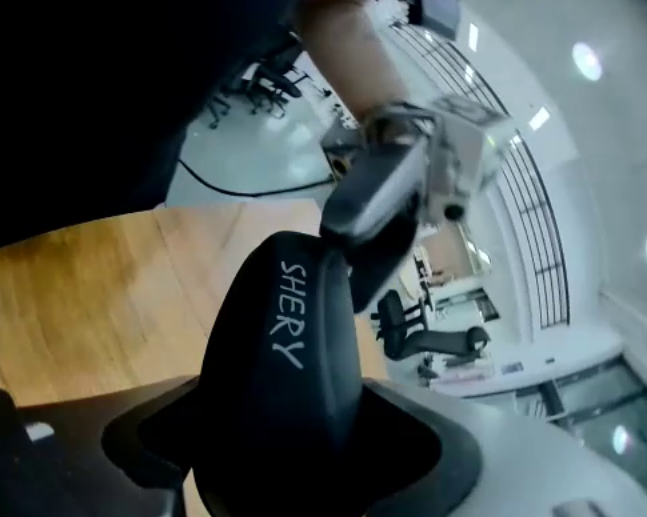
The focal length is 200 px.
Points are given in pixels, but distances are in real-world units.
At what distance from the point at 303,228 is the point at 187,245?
340mm

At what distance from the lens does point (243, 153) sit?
5.814 feet

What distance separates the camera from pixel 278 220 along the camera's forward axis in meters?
0.47

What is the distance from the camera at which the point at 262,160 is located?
1.95 metres

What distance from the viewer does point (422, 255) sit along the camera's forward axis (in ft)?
16.39

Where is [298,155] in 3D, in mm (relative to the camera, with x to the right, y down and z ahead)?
(-302, -1386, 2559)

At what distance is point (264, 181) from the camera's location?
1861mm

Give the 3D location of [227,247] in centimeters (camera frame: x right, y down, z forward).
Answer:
(-16.1, -2.2, 31.5)

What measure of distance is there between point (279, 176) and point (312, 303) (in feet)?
7.26

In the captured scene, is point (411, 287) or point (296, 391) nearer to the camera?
point (296, 391)

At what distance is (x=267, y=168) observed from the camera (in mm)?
1962

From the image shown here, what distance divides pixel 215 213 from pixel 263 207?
138 mm

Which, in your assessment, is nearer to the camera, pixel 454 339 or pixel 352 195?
pixel 352 195

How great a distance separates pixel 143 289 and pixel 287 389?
0.23 metres

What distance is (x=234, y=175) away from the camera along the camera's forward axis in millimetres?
1588

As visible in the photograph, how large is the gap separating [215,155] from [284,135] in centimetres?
132.3

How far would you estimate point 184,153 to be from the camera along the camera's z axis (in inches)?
50.01

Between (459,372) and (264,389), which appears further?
(459,372)

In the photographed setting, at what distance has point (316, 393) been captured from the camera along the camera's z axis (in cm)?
7.6

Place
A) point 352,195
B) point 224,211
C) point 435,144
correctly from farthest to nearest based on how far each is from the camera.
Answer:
point 224,211, point 435,144, point 352,195

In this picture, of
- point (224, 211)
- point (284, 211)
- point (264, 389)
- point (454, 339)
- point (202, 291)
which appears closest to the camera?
point (264, 389)

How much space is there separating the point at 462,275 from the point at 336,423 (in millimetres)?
5668

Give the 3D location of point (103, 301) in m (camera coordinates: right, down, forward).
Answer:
(-0.233, 0.041, 0.135)
